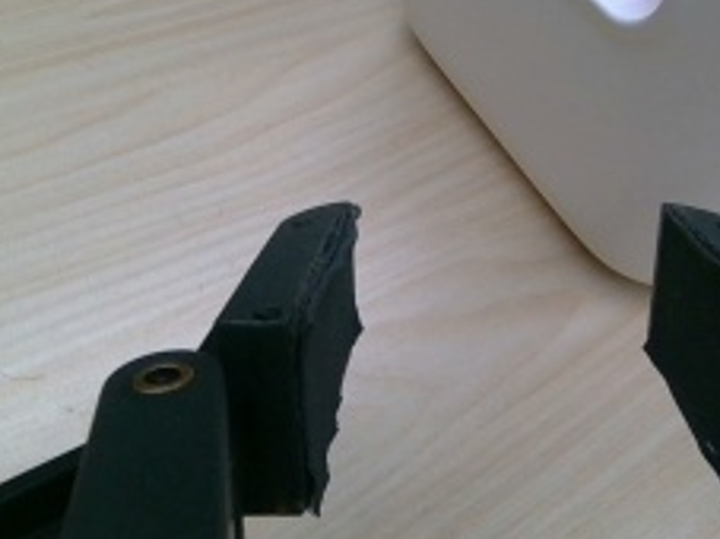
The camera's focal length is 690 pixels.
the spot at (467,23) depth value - 8.5 in
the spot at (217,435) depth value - 2.5 in
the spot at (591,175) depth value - 7.5 in
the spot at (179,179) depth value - 9.1 in
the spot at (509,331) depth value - 8.2 in
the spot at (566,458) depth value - 7.4 in
